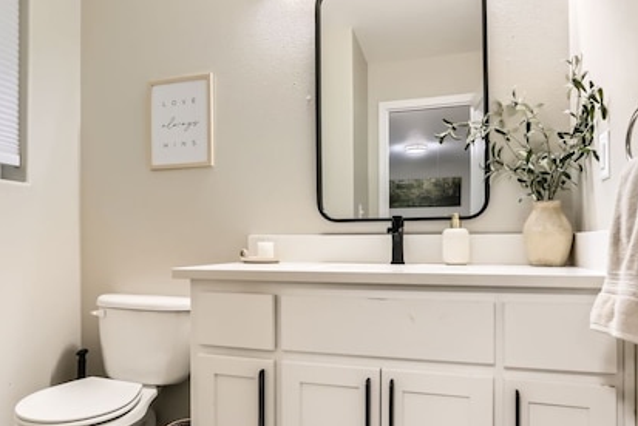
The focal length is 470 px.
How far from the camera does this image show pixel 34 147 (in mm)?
2015

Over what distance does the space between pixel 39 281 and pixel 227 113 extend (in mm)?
1102

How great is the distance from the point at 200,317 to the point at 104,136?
1220mm

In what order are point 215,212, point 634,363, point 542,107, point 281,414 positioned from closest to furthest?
point 634,363, point 281,414, point 542,107, point 215,212

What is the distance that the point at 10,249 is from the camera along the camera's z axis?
6.08 feet

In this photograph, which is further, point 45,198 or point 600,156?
point 45,198

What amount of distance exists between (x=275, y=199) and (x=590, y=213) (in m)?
1.11

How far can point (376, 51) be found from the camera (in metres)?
1.87

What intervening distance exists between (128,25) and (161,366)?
1557mm

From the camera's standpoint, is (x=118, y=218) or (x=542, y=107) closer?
(x=542, y=107)

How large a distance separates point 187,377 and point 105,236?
0.78m

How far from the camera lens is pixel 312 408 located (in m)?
1.32

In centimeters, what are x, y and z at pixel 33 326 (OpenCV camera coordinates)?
(-123, 49, 193)

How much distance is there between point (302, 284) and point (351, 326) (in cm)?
19

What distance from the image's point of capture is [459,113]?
5.82 feet

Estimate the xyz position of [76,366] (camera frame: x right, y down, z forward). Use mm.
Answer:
(-1150, 730, 2119)

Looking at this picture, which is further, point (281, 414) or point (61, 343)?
point (61, 343)

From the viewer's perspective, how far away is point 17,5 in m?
2.03

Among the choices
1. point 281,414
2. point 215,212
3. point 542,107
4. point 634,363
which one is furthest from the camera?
point 215,212

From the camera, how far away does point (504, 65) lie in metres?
1.75

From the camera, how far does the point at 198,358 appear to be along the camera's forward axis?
144 centimetres

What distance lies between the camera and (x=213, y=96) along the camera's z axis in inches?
81.3

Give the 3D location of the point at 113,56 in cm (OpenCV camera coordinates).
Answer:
(-97, -73, 224)
